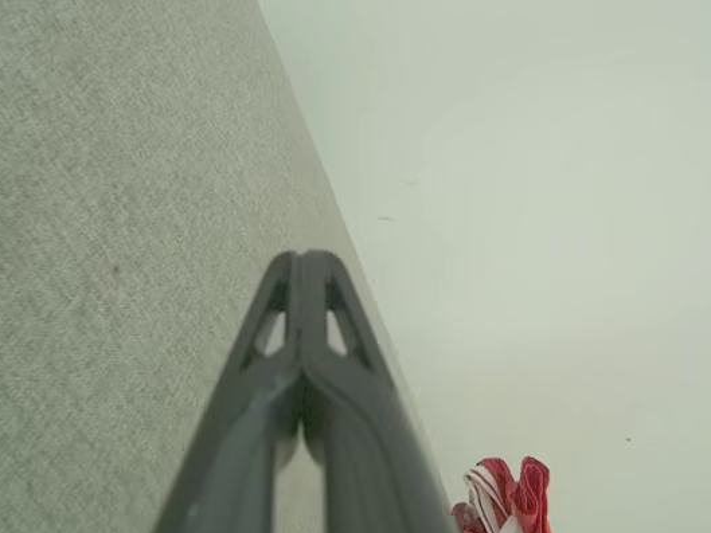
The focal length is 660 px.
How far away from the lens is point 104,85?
19.0 centimetres

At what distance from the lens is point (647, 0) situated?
499 millimetres

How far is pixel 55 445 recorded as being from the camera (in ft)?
0.482

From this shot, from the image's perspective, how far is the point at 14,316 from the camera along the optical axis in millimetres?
139

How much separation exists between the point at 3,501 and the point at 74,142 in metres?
0.091

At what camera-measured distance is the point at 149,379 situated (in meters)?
0.186

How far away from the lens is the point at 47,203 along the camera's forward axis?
155mm

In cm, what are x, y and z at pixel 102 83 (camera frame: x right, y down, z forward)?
(-7.8, -5.6, 19.0)

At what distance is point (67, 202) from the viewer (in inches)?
6.41

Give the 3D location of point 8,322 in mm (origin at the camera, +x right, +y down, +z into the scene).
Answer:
(-76, 13, 137)

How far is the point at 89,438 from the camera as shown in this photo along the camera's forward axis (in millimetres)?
158

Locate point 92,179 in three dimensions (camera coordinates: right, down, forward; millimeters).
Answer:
(-74, -24, 176)

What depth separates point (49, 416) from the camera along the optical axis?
14.5 centimetres
